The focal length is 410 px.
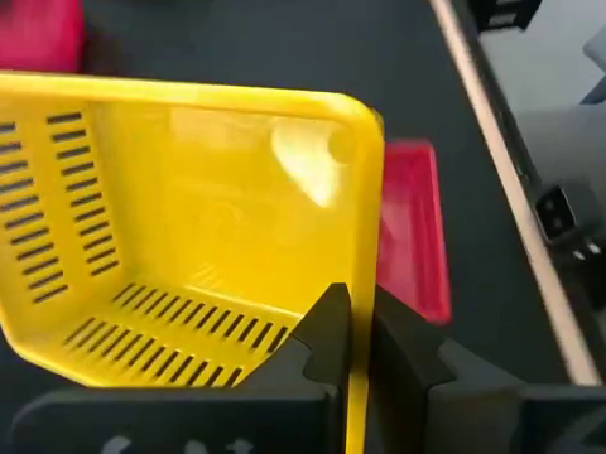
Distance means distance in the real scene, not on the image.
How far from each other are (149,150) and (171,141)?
1.2 centimetres

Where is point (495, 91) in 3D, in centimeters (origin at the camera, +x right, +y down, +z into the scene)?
(20.7, -14.6, 43.1)

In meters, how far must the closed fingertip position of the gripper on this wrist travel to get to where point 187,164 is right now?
0.10

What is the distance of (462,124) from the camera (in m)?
0.42

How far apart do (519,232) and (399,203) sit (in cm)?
11.6

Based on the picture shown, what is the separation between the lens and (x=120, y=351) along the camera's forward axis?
16.6cm

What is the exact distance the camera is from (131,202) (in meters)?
0.19

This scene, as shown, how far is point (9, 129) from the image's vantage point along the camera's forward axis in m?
0.16

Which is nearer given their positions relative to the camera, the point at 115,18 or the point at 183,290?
the point at 183,290

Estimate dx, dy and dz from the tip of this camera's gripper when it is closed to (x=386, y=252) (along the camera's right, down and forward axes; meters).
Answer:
(0.062, 0.003, 0.260)

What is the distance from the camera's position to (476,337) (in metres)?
0.34

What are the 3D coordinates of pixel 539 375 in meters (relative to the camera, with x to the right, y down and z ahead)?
(0.199, 0.125, 0.332)

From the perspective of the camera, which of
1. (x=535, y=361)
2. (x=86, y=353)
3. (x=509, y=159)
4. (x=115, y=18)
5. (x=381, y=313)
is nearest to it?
(x=381, y=313)

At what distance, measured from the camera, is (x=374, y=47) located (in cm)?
45.7

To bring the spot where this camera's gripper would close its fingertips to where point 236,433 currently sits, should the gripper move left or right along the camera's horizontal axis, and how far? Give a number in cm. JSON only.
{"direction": "left", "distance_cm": 2.0}

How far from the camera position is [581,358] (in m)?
0.33

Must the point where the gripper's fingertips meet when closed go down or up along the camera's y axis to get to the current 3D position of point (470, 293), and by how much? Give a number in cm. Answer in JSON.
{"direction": "down", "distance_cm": 3.9}

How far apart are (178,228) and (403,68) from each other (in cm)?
35.7

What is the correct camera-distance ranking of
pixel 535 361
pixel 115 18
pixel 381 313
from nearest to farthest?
pixel 381 313 → pixel 535 361 → pixel 115 18

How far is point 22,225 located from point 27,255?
1.3 cm

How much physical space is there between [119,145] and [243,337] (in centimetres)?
9.8

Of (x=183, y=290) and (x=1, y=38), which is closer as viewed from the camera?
(x=183, y=290)

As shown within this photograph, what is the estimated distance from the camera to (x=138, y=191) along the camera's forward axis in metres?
0.18

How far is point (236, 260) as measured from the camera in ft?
0.58

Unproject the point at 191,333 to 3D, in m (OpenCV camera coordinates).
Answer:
(-0.047, 0.045, 0.172)

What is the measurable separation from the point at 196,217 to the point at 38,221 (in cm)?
6.2

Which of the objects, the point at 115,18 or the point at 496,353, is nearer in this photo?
the point at 496,353
